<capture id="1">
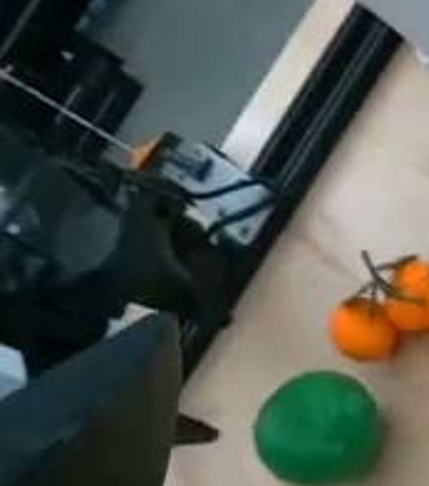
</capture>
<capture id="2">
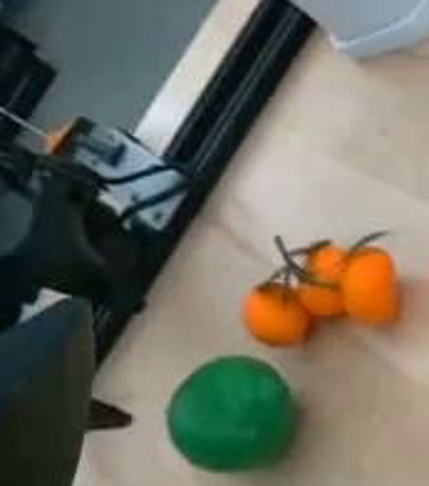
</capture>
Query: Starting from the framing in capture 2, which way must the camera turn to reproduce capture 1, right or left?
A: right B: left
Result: B
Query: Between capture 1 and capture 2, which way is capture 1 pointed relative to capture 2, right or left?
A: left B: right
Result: A
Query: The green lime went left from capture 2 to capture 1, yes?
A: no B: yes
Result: A
